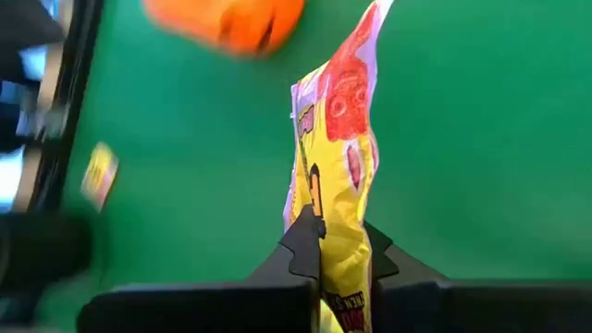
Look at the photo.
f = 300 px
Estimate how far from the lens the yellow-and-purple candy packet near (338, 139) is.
7.8 centimetres.
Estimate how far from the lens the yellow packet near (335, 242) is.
7.7 centimetres.
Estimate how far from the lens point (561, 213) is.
26.6 centimetres.
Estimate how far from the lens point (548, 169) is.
27.3 centimetres.
